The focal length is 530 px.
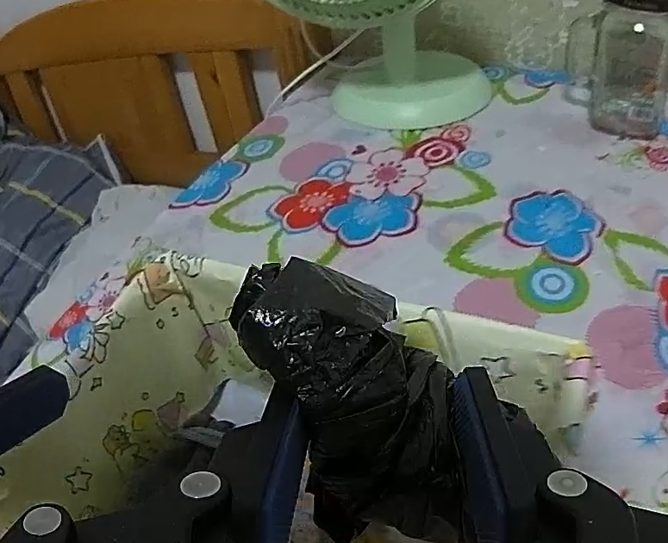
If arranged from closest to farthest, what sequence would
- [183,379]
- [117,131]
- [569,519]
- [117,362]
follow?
[569,519], [117,362], [183,379], [117,131]

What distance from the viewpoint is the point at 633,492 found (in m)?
0.21

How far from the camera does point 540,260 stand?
34.2cm

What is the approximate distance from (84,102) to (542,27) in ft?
2.78

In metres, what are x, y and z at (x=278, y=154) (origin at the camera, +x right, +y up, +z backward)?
(-0.054, 0.111, -0.501)

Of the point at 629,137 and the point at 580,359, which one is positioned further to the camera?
the point at 629,137

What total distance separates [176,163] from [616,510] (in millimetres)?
965

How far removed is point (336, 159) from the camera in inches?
18.86

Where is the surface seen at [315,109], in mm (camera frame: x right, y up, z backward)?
(-21, 176, -562)

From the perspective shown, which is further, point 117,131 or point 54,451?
point 117,131

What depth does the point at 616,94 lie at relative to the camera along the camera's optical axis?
0.41 m

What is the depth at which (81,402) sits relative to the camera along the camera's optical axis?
0.21 metres

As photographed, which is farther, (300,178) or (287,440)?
(300,178)

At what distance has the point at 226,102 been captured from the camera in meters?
0.79

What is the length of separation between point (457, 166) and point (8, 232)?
0.77m

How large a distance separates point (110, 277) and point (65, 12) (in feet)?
2.25

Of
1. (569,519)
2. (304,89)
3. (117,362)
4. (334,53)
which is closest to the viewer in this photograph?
(569,519)

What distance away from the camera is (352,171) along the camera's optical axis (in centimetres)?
45.9

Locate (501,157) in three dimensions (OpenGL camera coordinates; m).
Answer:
(0.145, 0.100, -0.440)

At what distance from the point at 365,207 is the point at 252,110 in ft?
1.45

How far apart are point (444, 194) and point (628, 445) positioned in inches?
9.64

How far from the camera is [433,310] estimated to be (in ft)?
0.64

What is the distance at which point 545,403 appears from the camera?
0.19m
